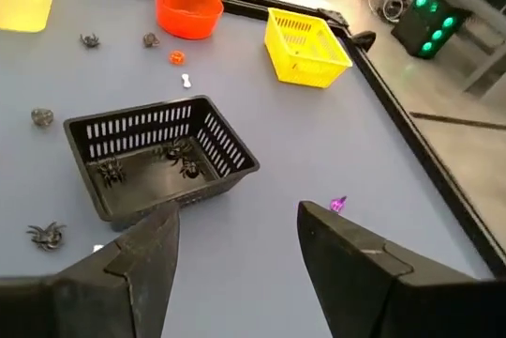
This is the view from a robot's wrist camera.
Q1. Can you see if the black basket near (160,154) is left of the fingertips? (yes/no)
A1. Yes.

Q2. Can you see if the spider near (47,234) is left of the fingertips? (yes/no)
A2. Yes.

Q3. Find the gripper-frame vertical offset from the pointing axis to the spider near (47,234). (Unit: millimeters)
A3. 88 mm down.

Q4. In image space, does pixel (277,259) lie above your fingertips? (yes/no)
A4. No.

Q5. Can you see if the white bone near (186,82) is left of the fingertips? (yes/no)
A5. Yes.

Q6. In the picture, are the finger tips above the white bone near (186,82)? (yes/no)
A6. No.

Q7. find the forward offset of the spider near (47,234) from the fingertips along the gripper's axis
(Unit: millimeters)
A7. 127 mm.

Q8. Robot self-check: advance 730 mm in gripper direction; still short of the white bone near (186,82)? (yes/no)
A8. No.

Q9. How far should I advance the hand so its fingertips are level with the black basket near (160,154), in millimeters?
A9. 232 mm.

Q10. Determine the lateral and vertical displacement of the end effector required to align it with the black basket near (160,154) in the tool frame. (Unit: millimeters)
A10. 64 mm to the left, then 51 mm down.

